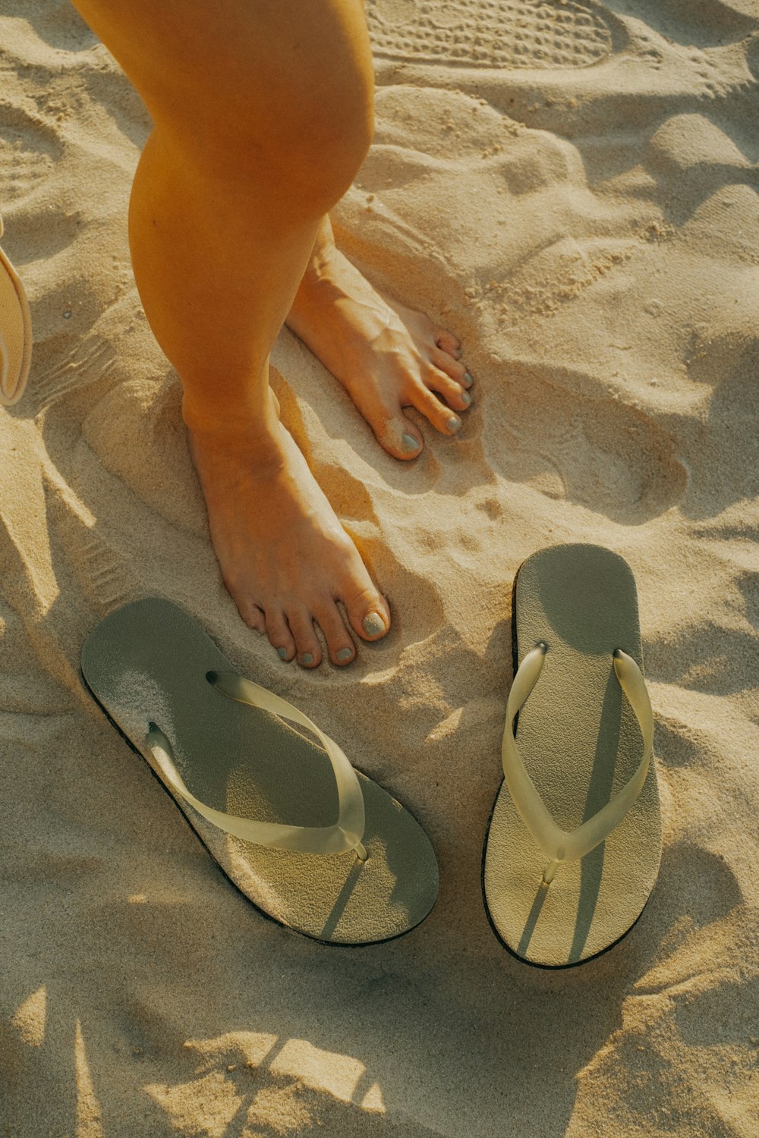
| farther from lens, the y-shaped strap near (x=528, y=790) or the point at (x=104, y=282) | point at (x=104, y=282) |
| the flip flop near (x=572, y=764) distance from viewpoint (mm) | 785 |
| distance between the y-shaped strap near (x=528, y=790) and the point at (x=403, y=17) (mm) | 700 |
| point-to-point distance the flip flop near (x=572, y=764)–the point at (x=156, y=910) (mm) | 264 |
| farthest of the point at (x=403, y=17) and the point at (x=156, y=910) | point at (x=403, y=17) |
